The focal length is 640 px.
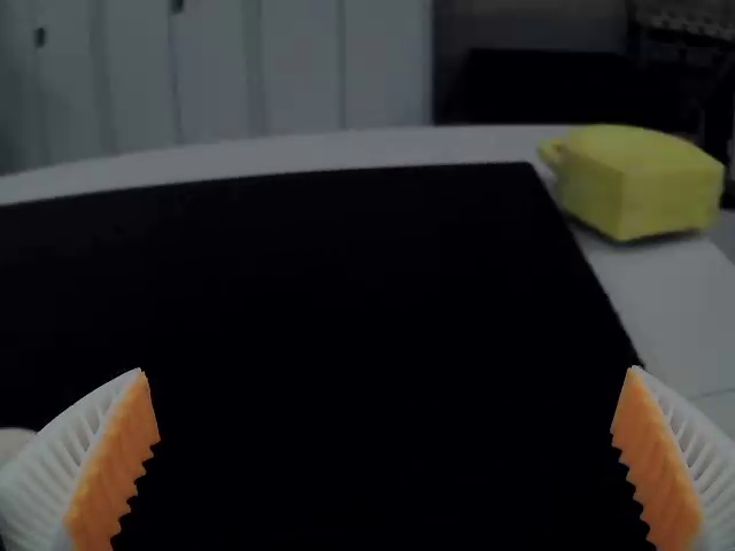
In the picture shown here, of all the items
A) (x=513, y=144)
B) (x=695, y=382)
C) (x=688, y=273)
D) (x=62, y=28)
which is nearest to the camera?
(x=695, y=382)

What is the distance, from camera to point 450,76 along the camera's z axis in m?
3.523

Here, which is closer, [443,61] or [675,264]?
[675,264]

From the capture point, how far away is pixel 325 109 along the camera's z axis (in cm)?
331.7

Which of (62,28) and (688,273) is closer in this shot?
(688,273)

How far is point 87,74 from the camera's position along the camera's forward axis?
3168 mm

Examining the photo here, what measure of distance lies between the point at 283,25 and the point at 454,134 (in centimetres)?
239.1

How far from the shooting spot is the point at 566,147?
0.682 m

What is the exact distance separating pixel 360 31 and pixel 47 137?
201.8cm

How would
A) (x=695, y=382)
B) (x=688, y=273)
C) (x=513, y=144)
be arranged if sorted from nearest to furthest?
(x=695, y=382) → (x=688, y=273) → (x=513, y=144)

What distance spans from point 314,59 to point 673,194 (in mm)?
2865

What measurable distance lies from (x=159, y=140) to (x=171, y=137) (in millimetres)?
84

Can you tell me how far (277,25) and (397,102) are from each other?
785 mm

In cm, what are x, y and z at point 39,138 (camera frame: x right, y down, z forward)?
(-211.2, -93.6, 334.9)

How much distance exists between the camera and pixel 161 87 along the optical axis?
3.233 metres

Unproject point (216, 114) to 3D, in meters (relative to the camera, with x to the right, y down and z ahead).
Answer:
(-0.886, -0.962, 3.322)

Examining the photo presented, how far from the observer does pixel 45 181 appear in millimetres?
1020

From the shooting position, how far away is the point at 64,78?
3173mm

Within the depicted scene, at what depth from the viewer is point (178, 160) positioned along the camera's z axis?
1.026 metres

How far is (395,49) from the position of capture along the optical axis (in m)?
3.146

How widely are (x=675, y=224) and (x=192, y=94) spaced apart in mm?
3124

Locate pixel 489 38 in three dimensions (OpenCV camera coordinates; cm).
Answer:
(66.4, -145.5, 340.5)

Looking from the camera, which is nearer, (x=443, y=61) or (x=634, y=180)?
(x=634, y=180)
